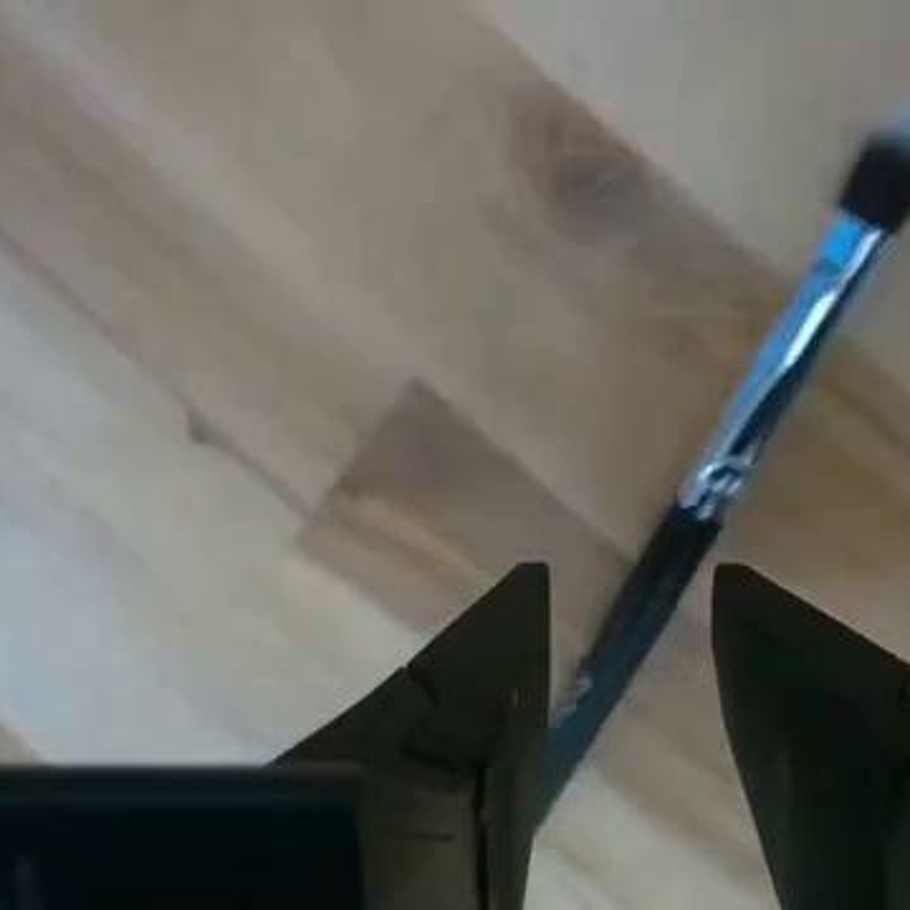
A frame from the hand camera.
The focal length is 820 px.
To aim at the silver ferrule at (774, 403), where should the TCP go, across and up or down? In cm, please.
right by 2, then up by 3
